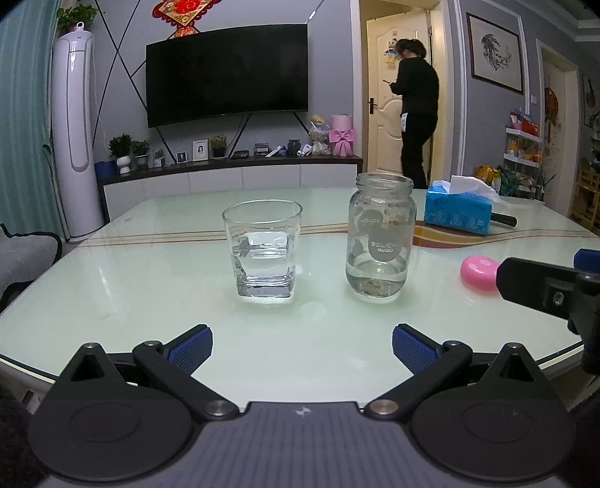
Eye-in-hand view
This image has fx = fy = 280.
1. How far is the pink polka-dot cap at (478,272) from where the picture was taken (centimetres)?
28.3 centimetres.
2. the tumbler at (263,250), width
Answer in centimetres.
6.2 centimetres.
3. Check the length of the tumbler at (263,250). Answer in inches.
4.0 inches.
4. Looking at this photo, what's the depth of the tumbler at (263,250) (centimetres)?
25.4 centimetres.
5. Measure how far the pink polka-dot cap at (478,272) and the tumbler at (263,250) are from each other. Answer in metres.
0.246 metres.
